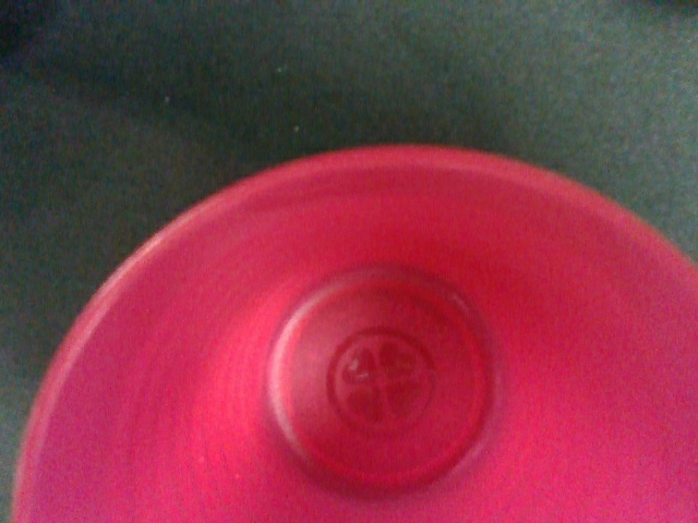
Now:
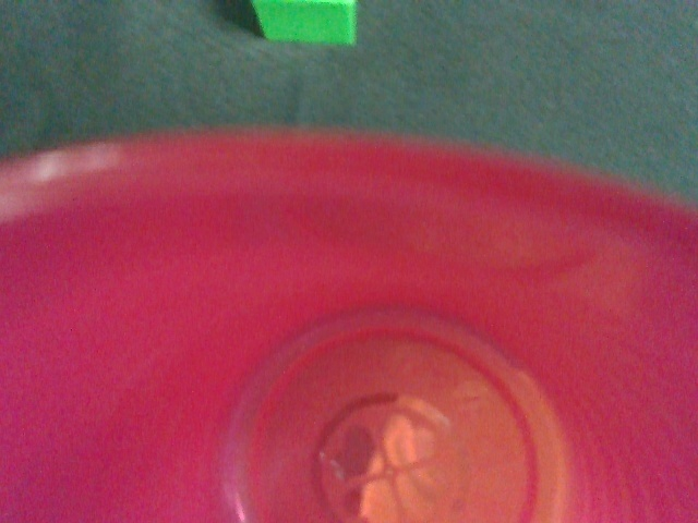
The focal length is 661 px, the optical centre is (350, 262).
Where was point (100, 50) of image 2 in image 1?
out of view
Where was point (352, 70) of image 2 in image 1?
out of view
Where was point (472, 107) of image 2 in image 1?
out of view
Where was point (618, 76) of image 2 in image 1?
out of view
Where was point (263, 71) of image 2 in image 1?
out of view
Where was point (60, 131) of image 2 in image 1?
out of view
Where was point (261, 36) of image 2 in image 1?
out of view
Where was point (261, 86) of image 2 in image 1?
out of view
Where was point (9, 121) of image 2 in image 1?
out of view
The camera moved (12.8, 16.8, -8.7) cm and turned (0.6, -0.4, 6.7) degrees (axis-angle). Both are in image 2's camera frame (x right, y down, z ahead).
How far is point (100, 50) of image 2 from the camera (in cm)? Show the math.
Match in image 1: out of view, so can't triangulate
Depth by eye ≈ 23.7 cm
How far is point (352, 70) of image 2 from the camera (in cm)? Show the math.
Match in image 1: out of view, so can't triangulate
Depth by eye ≈ 23.5 cm
